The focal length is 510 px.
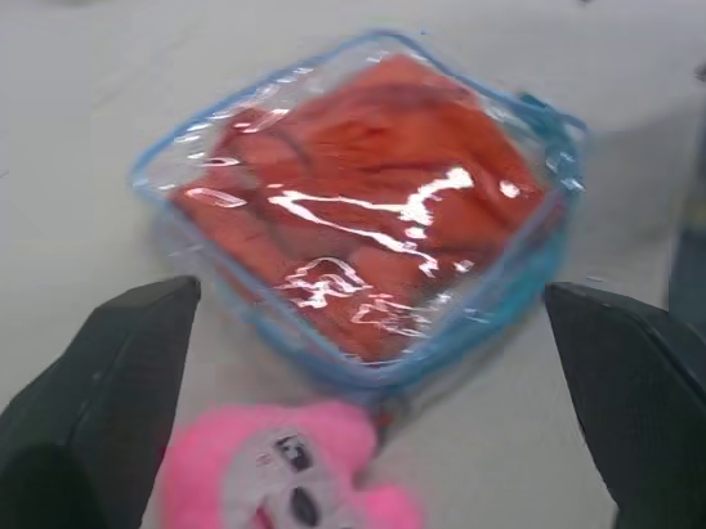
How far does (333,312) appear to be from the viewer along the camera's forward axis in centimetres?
22.7

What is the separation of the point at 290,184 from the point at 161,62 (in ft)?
0.67

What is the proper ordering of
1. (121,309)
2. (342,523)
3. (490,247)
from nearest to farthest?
(121,309)
(342,523)
(490,247)

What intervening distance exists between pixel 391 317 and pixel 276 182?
8.9 centimetres

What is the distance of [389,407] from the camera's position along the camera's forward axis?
8.82 inches

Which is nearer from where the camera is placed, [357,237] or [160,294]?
[160,294]

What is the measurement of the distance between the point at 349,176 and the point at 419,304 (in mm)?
75

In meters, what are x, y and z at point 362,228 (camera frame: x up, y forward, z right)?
(0.017, 0.245, 0.004)

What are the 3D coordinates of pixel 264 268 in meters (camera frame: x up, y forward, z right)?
(-0.002, 0.233, -0.041)

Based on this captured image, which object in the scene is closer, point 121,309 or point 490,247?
point 121,309

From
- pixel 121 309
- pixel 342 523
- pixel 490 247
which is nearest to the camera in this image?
pixel 121 309

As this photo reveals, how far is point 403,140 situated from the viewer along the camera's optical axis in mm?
272

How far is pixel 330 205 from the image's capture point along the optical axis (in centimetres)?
24.9

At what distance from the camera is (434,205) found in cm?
25.4

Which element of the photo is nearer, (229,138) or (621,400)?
(621,400)

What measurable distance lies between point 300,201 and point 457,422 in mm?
127

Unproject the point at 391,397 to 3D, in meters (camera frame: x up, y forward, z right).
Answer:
(-0.059, 0.226, 0.017)

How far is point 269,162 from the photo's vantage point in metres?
0.26

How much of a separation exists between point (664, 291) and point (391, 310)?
0.515ft

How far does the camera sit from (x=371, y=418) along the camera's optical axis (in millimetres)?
219

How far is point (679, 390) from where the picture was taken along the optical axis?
0.06m

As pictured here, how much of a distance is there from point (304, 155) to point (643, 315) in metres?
0.21

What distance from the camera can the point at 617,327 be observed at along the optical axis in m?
0.08
